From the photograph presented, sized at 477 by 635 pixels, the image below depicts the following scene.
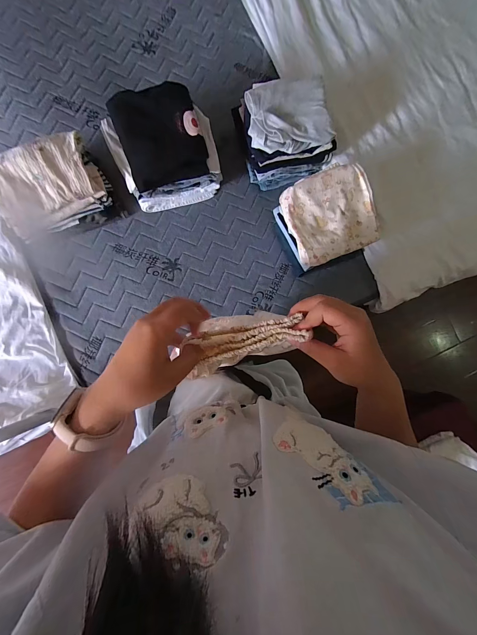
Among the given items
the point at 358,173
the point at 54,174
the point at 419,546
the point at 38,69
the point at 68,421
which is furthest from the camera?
the point at 38,69

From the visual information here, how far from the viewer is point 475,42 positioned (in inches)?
42.47

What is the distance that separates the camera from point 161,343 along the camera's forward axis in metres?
0.240

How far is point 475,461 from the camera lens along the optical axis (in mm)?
864

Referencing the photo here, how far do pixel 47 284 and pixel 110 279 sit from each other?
18.0cm

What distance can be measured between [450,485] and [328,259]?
1.959ft

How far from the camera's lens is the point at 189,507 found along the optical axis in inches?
7.74

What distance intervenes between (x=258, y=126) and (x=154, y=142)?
0.905 feet

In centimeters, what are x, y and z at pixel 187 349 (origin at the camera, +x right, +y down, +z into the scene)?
(-5.2, 3.3, 27.9)

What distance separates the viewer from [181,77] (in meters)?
0.961

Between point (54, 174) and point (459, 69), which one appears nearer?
point (54, 174)

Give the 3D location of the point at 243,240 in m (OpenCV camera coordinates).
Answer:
(0.017, -0.246, 0.869)

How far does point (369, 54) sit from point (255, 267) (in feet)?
3.028

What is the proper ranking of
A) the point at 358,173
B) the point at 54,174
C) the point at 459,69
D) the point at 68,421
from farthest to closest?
the point at 459,69
the point at 358,173
the point at 54,174
the point at 68,421

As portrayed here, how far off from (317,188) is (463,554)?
0.742 metres

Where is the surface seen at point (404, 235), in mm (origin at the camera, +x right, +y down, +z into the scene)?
(525, -259, 862)

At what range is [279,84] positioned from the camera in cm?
72.6

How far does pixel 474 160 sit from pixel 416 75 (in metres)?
0.379

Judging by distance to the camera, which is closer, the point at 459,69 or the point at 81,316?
the point at 81,316

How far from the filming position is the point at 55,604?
0.510 feet

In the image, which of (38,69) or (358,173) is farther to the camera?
(38,69)

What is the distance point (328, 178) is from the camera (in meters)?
0.723

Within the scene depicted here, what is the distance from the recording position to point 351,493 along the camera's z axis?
0.197m
